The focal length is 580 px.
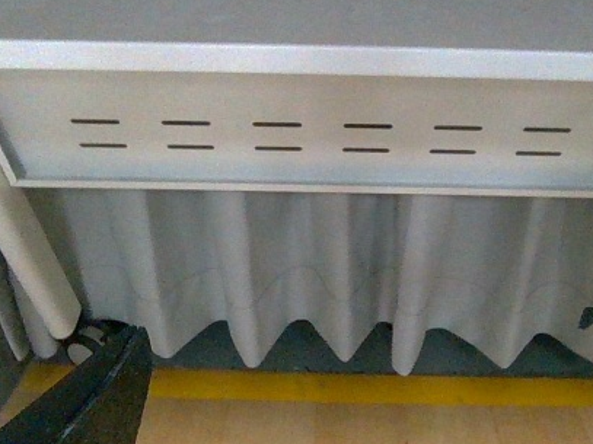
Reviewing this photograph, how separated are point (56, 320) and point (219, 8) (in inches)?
17.61

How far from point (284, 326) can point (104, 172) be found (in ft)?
1.198

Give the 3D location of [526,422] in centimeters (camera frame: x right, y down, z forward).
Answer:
(31.3, 27.3, 78.0)

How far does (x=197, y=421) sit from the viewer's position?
783 millimetres

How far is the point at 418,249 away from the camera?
0.730m

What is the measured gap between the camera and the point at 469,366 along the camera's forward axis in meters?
0.856

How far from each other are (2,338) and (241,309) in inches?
12.59

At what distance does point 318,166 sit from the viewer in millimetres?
588

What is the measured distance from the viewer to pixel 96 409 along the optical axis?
0.081 metres

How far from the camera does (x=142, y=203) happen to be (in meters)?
0.709

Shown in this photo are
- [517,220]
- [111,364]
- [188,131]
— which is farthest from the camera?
[517,220]

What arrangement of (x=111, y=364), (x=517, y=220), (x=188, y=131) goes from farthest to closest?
(x=517, y=220) → (x=188, y=131) → (x=111, y=364)

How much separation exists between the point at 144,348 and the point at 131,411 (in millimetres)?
10

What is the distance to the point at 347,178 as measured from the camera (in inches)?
23.46

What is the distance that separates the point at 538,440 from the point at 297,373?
33.7 centimetres

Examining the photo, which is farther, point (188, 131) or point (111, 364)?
point (188, 131)

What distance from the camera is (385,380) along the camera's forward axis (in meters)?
0.840

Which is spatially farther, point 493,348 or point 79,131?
point 493,348

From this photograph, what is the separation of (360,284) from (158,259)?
27.1 cm

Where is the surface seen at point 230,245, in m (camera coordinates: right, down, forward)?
(-0.081, 0.029, 0.735)

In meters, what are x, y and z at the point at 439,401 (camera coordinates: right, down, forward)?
(0.200, 0.250, 0.809)

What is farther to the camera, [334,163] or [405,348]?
[405,348]

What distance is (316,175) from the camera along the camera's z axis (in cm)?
59.5
